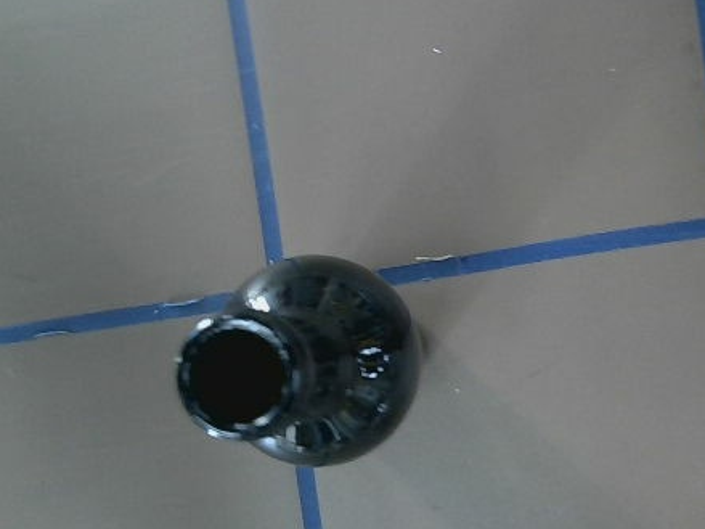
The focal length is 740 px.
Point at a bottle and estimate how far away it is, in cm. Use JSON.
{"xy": [302, 372], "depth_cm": 16.0}
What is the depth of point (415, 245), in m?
0.398
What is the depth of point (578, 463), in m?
0.392
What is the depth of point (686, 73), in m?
0.382
